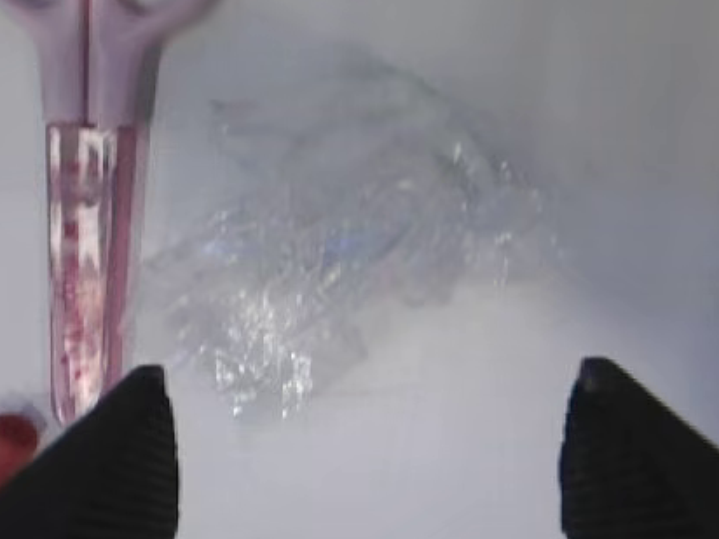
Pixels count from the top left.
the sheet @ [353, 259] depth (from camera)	18.8 centimetres
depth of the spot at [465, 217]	18.2 centimetres
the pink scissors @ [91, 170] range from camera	18.6 centimetres
